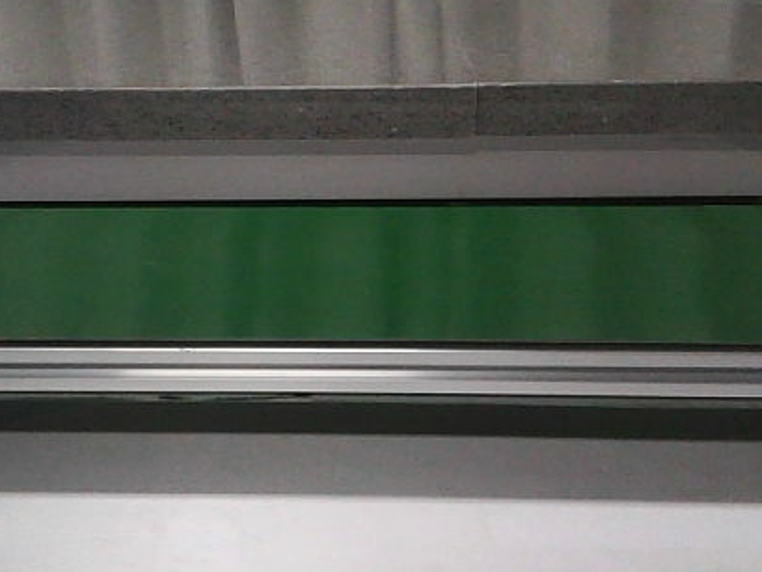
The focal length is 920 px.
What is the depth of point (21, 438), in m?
0.420
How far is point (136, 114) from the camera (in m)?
0.656
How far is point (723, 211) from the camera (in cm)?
46.7
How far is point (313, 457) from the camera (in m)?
0.402
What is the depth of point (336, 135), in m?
0.672
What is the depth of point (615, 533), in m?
0.356
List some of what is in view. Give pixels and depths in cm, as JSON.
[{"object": "grey cabinet front panel", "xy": [269, 168], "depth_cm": 69.2}, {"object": "green conveyor belt", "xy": [552, 274], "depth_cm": 40.6}]
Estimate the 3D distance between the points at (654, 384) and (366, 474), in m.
0.123
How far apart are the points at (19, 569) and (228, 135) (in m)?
0.399
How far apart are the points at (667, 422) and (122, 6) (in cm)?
104.9
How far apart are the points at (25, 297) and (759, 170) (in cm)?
53.4
